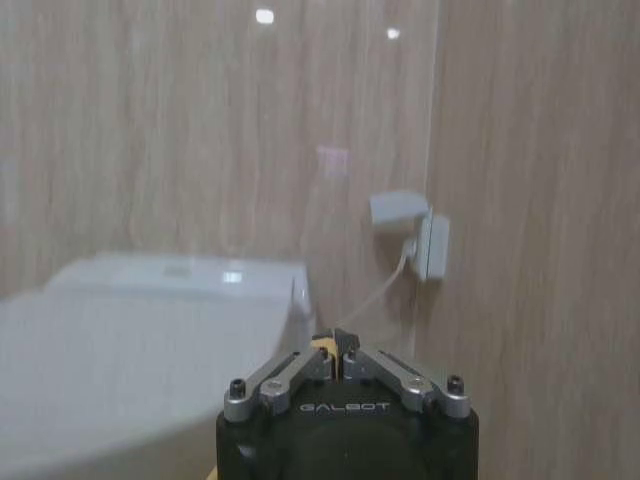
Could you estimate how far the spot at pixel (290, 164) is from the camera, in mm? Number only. 738
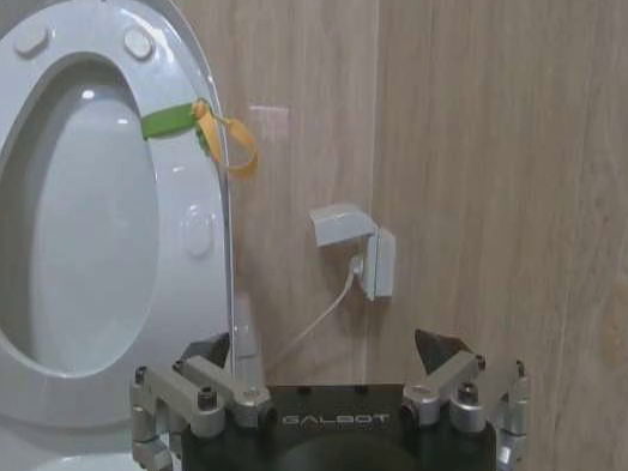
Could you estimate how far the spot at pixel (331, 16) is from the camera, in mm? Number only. 815
